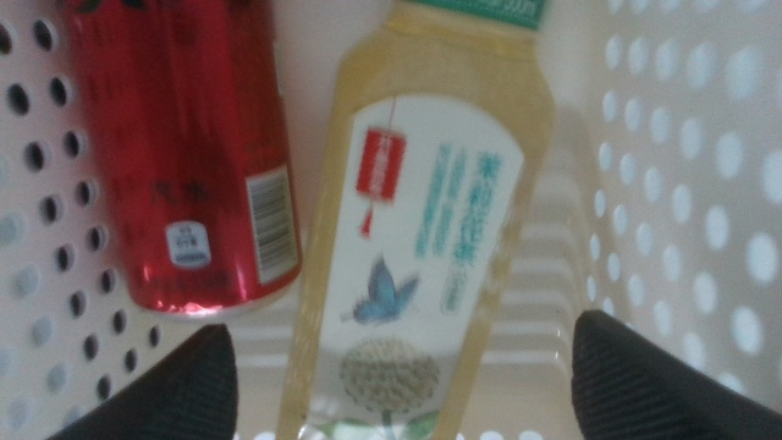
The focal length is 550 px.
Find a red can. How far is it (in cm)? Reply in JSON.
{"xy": [175, 55], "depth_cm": 14.8}
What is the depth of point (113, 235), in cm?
18.6
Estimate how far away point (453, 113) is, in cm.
17.6
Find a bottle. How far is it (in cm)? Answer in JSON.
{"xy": [444, 110], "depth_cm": 17.5}
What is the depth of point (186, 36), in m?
0.148
